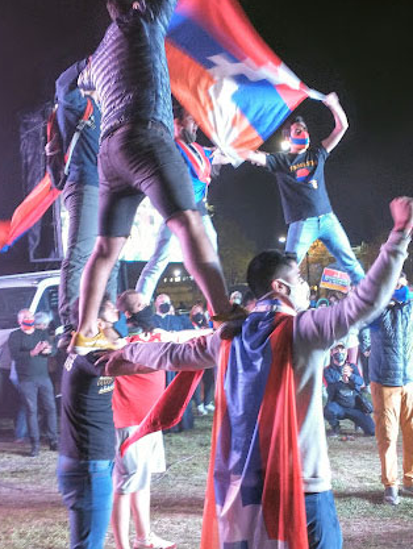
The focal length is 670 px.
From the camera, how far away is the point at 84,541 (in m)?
3.59

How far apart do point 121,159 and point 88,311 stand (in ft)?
2.71

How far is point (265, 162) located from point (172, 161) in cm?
234

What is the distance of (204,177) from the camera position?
17.9ft

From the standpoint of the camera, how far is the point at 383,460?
255 inches

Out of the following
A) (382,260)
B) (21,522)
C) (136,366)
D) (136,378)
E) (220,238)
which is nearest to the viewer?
(382,260)

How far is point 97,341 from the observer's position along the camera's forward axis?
362cm

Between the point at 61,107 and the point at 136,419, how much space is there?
2371 mm

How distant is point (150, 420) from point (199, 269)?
2.55ft

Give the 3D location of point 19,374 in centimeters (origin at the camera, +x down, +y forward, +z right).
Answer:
(149, 1003, -278)

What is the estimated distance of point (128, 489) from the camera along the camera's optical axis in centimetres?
503

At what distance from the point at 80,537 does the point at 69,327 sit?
119cm

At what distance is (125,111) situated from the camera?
3663 mm

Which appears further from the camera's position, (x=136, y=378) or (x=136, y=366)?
(x=136, y=378)

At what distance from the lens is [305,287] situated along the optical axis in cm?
310

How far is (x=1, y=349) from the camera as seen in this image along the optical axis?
11.0 metres

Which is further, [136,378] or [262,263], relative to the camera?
[136,378]

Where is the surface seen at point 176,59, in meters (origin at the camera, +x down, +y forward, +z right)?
(-1.53, 4.97, -0.21)

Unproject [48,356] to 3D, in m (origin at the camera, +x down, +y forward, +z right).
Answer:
(1.25, 10.30, -2.41)

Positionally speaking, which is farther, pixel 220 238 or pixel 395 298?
pixel 220 238

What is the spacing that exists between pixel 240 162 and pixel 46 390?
596 cm

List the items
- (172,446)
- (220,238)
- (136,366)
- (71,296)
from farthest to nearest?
(220,238)
(172,446)
(71,296)
(136,366)

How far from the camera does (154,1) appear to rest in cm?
377
